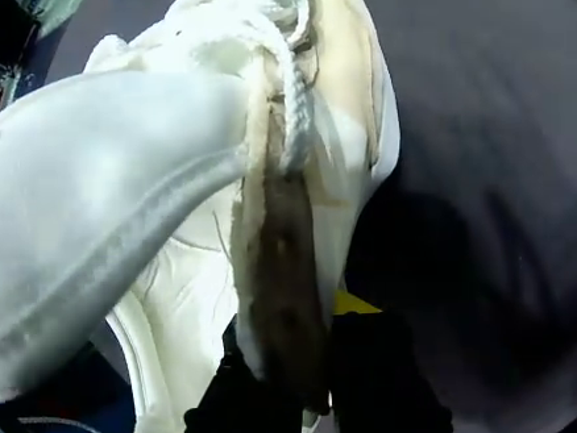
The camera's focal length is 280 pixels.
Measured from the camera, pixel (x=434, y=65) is 159 mm away.
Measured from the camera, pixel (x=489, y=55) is 140 mm away.
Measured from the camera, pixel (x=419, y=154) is 168 mm away.
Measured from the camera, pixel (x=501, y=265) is 147 mm away.
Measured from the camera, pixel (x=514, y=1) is 121 mm away.
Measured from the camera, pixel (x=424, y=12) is 157 mm away.
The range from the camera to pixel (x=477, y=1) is 136 mm.
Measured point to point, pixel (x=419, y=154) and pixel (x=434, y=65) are 70 mm apart.
